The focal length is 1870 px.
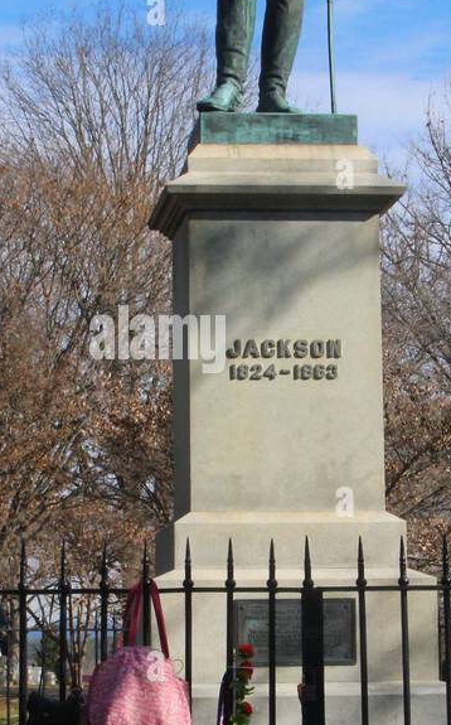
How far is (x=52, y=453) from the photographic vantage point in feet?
99.6

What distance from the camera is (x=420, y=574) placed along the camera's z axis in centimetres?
1190

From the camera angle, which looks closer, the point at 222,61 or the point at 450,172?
the point at 222,61

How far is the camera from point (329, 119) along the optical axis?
12316 millimetres

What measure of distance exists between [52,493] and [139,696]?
2529 centimetres

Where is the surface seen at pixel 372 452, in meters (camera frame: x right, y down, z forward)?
(0.92, 0.56, 11.70)

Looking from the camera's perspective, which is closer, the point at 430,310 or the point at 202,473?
the point at 202,473

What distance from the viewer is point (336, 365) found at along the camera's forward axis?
11801 mm

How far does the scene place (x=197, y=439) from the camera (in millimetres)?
11627

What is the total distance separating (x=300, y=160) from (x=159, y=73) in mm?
28326

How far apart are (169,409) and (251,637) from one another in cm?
1577

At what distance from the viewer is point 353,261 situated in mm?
11935

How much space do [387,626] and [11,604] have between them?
15993 millimetres

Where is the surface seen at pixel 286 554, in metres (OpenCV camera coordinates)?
(0.38, 1.18, 11.52)

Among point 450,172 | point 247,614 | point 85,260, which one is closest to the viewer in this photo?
point 247,614

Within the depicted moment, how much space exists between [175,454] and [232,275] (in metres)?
1.23

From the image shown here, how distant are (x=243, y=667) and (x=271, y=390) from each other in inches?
177

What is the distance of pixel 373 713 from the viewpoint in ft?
35.6

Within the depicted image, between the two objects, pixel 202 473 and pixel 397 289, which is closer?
pixel 202 473

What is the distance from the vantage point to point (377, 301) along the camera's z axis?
39.4ft

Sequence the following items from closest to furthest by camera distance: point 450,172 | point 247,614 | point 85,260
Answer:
point 247,614
point 450,172
point 85,260

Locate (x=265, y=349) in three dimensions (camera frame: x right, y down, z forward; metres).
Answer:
(0.25, -0.08, 11.81)

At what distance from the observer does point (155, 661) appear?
683 cm
